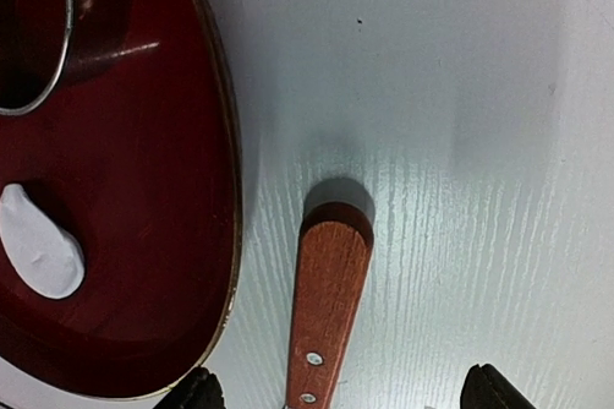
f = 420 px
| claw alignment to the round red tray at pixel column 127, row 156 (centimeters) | left: 8.9 and up: 2.6 |
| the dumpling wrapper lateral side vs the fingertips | left |
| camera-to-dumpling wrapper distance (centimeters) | 17.5 |
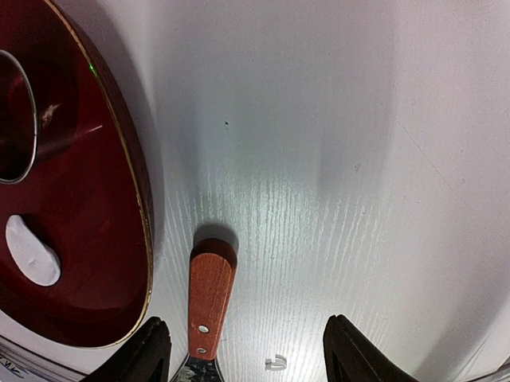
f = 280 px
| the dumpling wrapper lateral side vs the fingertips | left |
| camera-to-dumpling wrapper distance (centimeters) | 16.9 |
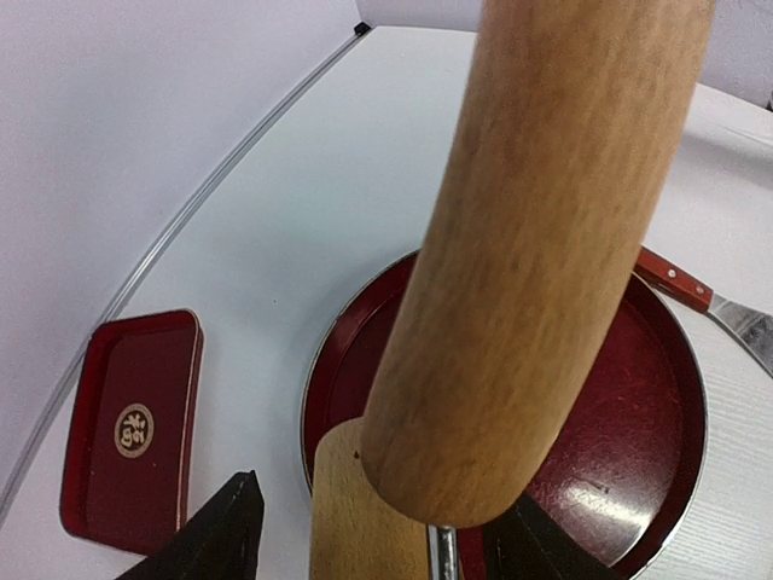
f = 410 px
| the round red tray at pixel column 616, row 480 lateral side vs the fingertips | right |
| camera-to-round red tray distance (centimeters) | 23.4 |
